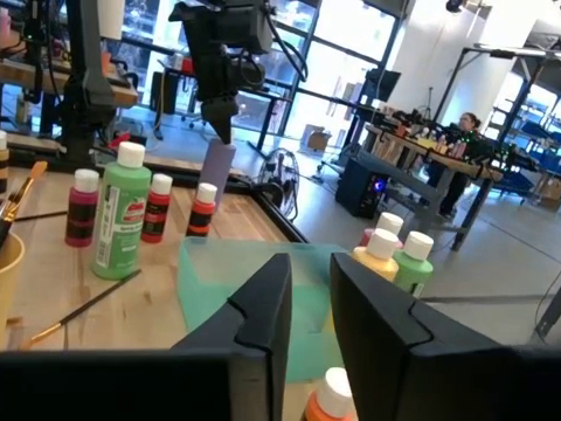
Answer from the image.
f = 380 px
[request] From the camera's point of view, is the surface at 84,365 or the surface at 189,21 farther away?
[reply] surface at 189,21
[request] Work out how far the surface at 416,77 is from the camera's viewpoint. Measure in millimetres. Leave out the unit.
[reply] 5123
[request] Please compute the straight-line distance between the surface at 263,304 and the surface at 401,95. Measure in millimetres. Leave out the unit.
[reply] 5627
[request] The surface at 193,173 and the surface at 401,95: which of them is farther from the lens?
[reply] surface at 401,95
[request] What is the depth value of the surface at 263,304 (millimetres)? Leave out the unit.
[reply] 73
